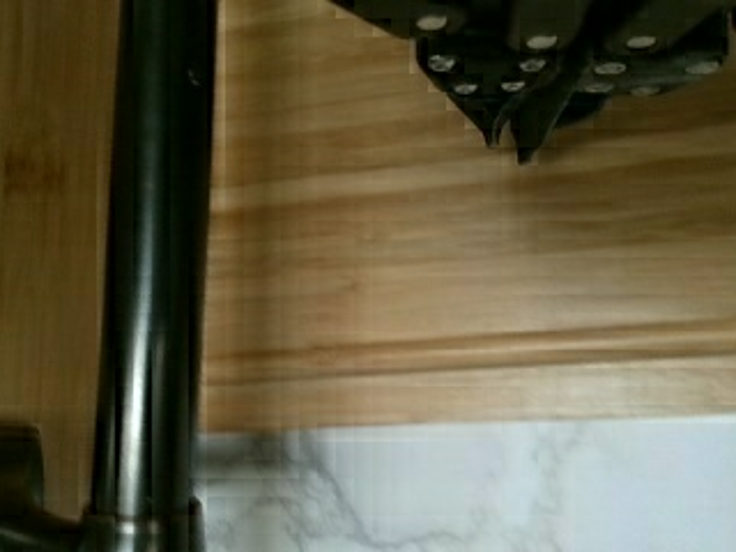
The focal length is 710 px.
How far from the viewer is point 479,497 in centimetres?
22.5

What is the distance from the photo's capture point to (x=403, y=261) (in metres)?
0.220

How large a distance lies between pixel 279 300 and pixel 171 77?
0.089 m

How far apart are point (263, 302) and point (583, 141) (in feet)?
0.364

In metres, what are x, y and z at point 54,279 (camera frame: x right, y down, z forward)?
(-0.090, 0.001, 0.204)

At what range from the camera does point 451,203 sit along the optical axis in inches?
8.52

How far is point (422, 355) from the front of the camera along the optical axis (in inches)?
8.56

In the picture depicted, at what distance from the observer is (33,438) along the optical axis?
0.635 ft

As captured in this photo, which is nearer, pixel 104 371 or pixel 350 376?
pixel 104 371

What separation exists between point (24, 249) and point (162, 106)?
0.065 m

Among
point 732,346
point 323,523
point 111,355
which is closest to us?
point 111,355

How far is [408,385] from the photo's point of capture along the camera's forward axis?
218 millimetres

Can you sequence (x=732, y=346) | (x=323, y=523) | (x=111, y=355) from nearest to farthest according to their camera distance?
(x=111, y=355) → (x=732, y=346) → (x=323, y=523)

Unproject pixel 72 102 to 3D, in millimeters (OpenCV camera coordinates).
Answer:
(-87, -51, 210)

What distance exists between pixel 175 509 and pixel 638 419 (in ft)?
0.446

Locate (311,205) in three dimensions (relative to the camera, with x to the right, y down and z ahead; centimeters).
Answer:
(-1.8, -2.3, 22.8)

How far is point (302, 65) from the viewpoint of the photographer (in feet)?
0.756

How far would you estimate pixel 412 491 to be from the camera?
0.758 ft

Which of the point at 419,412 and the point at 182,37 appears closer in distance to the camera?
the point at 182,37

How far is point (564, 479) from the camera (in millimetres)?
218

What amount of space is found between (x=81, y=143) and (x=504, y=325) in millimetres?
138

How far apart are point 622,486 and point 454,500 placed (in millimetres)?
51
